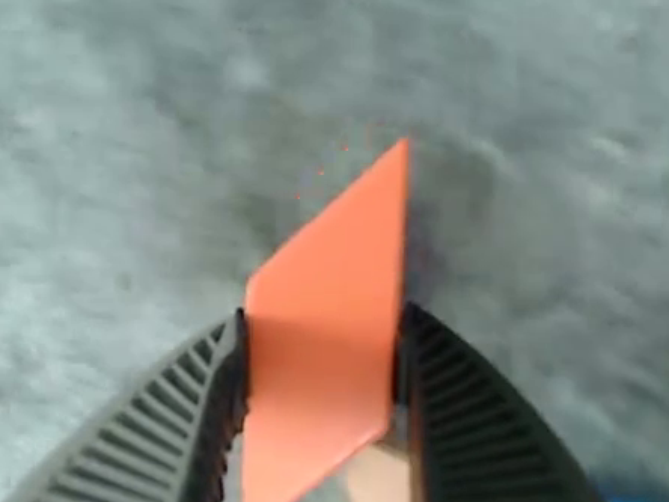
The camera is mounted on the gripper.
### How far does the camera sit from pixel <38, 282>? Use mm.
about 135 mm

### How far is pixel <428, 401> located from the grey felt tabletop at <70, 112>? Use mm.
about 83 mm

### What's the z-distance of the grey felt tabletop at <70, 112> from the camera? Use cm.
about 12.6 cm

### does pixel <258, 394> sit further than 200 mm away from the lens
no

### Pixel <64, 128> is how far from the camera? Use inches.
about 5.0 in

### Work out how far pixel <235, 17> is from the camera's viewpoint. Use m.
about 0.121 m

